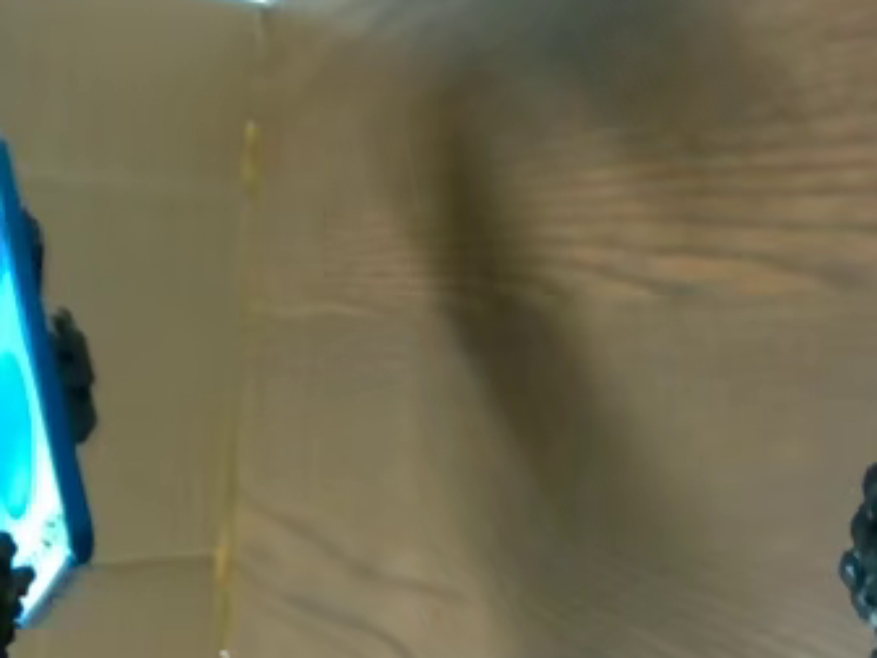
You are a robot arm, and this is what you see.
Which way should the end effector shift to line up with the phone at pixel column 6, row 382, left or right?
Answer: Left
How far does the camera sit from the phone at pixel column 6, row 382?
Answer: ~10.6 inches
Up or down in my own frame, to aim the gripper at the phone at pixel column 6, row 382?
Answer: Down
